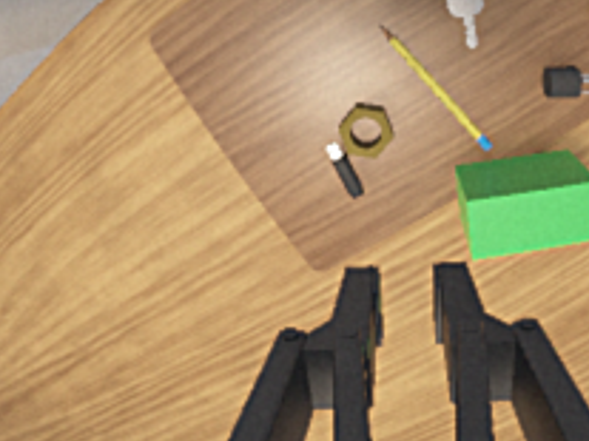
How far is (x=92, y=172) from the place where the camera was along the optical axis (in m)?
0.496

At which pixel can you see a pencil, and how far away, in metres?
[436,89], 0.398 metres

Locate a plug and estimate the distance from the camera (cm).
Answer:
(345, 172), 43.6 cm

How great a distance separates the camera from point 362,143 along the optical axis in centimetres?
42.7

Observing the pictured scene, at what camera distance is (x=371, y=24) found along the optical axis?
1.282ft

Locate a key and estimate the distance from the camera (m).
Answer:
[465,4], 0.368 m

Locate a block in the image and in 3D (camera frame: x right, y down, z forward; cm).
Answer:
(527, 203), at (16.5, -0.9, 35.7)

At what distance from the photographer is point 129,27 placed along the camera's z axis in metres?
0.428

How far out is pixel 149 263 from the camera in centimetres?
53.0

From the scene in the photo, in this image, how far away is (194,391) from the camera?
60.2 cm

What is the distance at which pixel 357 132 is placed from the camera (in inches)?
17.00

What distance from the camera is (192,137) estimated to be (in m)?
0.462

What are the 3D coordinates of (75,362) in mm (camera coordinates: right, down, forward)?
(-275, 182, 622)
